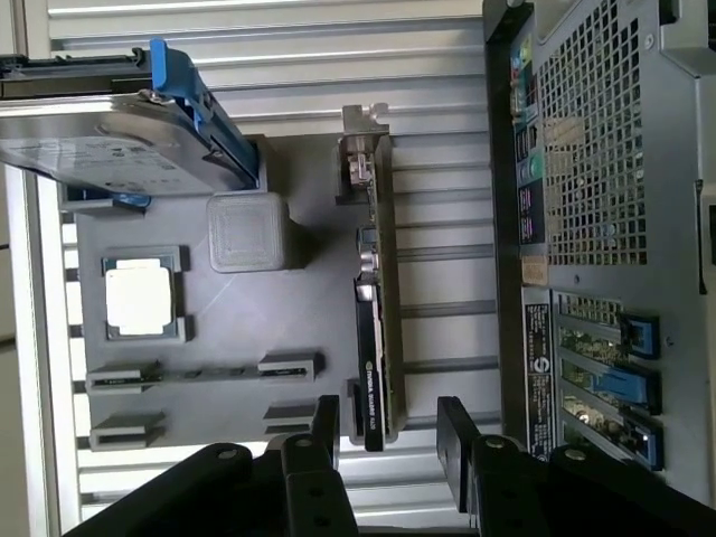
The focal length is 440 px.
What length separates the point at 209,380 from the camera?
288 mm

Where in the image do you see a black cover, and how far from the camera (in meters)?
[369,386], 0.230 meters

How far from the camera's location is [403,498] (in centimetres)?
31.1

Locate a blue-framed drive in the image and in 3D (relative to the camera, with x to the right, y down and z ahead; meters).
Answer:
(123, 122), at (-0.088, -0.057, 0.164)

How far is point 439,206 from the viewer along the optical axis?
30.6cm

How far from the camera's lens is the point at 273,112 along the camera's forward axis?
0.997 ft

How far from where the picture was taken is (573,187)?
0.21m

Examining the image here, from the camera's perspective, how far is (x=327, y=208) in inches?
11.78

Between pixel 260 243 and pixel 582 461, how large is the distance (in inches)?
4.74

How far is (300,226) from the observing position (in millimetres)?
297

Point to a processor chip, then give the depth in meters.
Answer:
(139, 295), 0.285 meters

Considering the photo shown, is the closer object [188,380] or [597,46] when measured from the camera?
[597,46]

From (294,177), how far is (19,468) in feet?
4.60

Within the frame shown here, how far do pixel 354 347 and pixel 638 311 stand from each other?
17.7cm

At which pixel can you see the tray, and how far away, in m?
(301, 324), 0.301 m

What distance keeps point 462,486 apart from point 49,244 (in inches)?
12.47

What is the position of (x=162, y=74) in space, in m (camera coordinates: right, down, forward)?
(-0.063, -0.064, 0.141)

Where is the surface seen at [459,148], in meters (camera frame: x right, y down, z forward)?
(0.069, -0.086, 0.305)

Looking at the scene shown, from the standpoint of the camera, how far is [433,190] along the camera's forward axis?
0.31 meters

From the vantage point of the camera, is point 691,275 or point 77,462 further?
point 77,462

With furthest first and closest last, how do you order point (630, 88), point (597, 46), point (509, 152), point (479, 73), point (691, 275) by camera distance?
point (479, 73) → point (509, 152) → point (597, 46) → point (630, 88) → point (691, 275)
